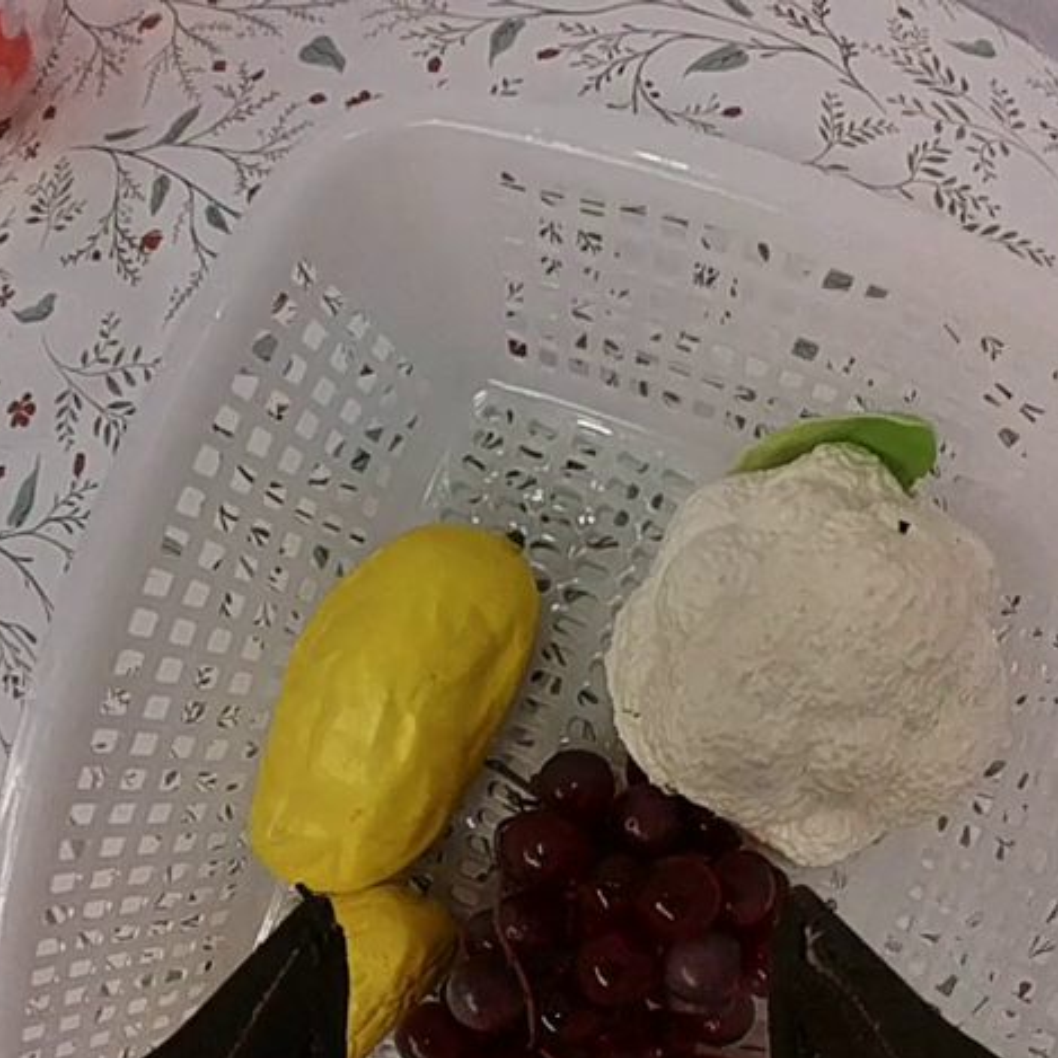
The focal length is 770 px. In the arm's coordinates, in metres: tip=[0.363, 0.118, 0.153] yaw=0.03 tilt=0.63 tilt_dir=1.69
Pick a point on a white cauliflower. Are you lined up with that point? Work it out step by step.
White cauliflower: pixel (804, 659)
Spot straight below the gripper: (578, 814)
Error right in the image ~ 0.050 m
Error up in the image ~ 0.037 m
Image right, in the arm's axes = (cos(yaw), sin(yaw)) = (cos(0.03), sin(0.03)) = (1.000, 0.030)
Image up, in the arm's axes = (-sin(yaw), cos(yaw)) = (-0.030, 1.000)
Move = error right * image right + error up * image up = 0.050 * (1.000, 0.030) + 0.037 * (-0.030, 1.000) = (0.049, 0.038) m
Goal = tip + move = (0.363, 0.118) + (0.049, 0.038) = (0.412, 0.156) m
Distance to move = sqrt(0.049**2 + 0.038**2) = 0.062 m
Lined up (within 0.02 m)? 0.062 >= 0.02, so no
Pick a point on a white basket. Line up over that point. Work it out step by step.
White basket: pixel (538, 325)
Spot straight below the gripper: (578, 814)
Error right in the image ~ -0.008 m
Error up in the image ~ 0.138 m
Image right, in the arm's axes = (cos(yaw), sin(yaw)) = (cos(0.03), sin(0.03)) = (1.000, 0.030)
Image up, in the arm's axes = (-sin(yaw), cos(yaw)) = (-0.030, 1.000)
Move = error right * image right + error up * image up = -0.008 * (1.000, 0.030) + 0.138 * (-0.030, 1.000) = (-0.012, 0.138) m
Goal = tip + move = (0.363, 0.118) + (-0.012, 0.138) = (0.351, 0.256) m
Distance to move = sqrt((-0.012)**2 + 0.138**2) = 0.139 m
Lined up before moving (within 0.02 m)? 0.139 >= 0.02, so no
